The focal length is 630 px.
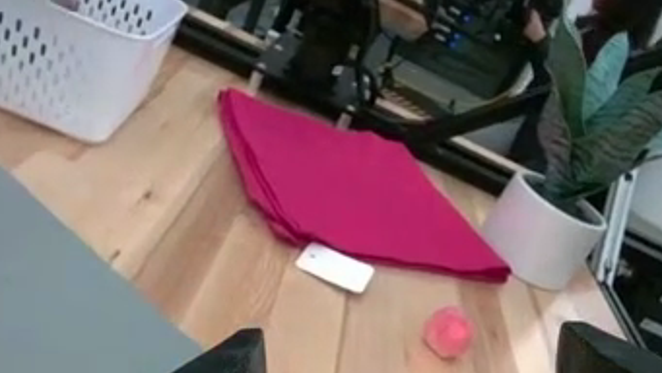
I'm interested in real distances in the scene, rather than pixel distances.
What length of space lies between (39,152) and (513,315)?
0.37 meters

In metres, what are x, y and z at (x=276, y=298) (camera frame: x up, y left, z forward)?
(-0.069, 0.033, 0.382)

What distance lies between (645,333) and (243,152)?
1.917 ft

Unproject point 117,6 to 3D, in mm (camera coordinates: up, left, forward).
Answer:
(146, 175, 536)

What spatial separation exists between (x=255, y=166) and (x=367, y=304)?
6.23 inches

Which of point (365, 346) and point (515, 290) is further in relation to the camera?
point (515, 290)

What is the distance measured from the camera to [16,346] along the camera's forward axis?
26.6 cm

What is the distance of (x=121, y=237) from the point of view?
0.37 metres

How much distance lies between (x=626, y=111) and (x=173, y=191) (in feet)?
1.17

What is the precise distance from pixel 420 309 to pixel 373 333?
6.2cm

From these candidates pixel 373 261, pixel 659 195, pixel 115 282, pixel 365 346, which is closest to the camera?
pixel 115 282

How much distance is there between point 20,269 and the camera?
30.8cm

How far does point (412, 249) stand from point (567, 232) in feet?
0.49

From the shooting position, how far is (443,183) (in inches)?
27.78

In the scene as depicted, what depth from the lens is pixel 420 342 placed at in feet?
1.34

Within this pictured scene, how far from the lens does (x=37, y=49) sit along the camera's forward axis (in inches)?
16.16

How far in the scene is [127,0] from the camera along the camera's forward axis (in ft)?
1.76

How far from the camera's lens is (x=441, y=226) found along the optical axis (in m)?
0.57

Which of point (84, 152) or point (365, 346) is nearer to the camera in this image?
point (365, 346)

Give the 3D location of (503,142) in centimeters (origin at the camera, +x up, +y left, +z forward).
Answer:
(5.6, -22.7, 82.4)

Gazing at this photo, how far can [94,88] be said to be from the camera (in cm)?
42.5

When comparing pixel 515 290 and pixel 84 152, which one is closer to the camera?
pixel 84 152

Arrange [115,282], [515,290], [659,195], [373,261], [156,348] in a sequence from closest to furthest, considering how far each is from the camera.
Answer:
1. [156,348]
2. [115,282]
3. [373,261]
4. [515,290]
5. [659,195]
